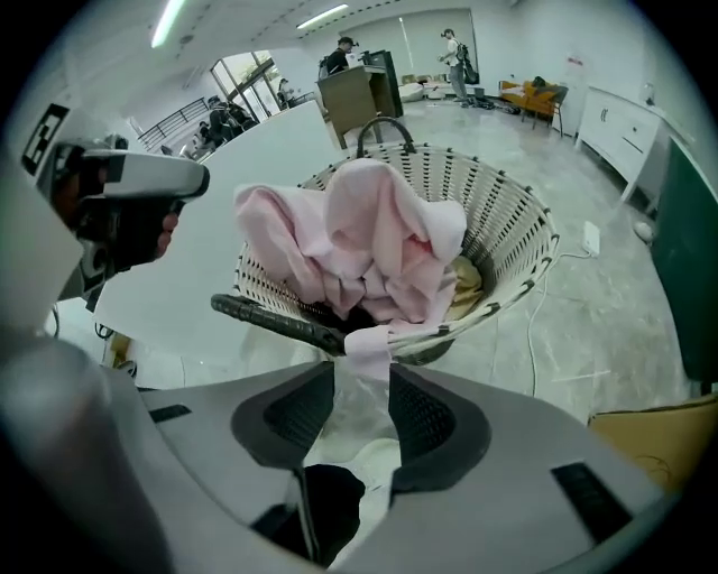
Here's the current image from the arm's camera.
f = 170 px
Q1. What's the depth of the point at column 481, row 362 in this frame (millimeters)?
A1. 394 millimeters

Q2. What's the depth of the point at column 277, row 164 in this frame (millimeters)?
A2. 647 millimeters

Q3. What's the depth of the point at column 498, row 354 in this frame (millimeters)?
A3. 385 millimeters

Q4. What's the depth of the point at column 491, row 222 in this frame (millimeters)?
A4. 225 millimeters

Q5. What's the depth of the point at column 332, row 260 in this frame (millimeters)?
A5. 253 millimeters

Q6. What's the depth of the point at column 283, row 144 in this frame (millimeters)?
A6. 641 millimeters

